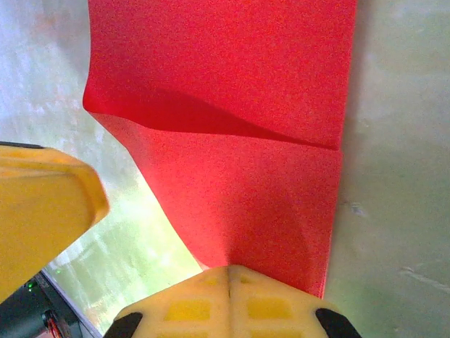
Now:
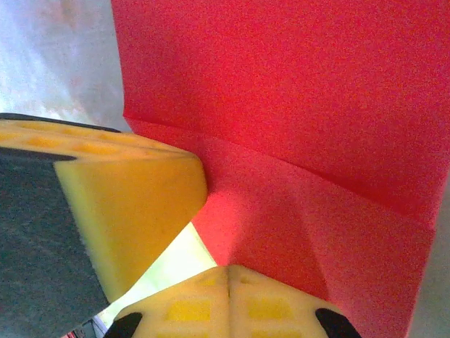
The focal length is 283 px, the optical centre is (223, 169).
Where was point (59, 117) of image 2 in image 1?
[43, 111]
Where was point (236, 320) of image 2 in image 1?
on the gripper
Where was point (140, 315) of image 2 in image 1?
on the gripper
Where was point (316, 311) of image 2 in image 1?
on the gripper
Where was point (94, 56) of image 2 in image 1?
[72, 56]
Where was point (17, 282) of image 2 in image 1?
out of view
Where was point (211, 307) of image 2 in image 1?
on the gripper
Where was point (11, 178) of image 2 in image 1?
out of view
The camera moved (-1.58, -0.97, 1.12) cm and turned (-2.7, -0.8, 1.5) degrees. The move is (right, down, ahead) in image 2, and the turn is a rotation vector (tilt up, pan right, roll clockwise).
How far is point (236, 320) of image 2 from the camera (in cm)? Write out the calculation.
Match in image 1: it moves with the camera, so can't triangulate
Depth ≈ 6.0 cm
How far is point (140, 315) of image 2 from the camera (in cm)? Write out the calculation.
Match in image 1: it moves with the camera, so can't triangulate
Depth ≈ 6.3 cm
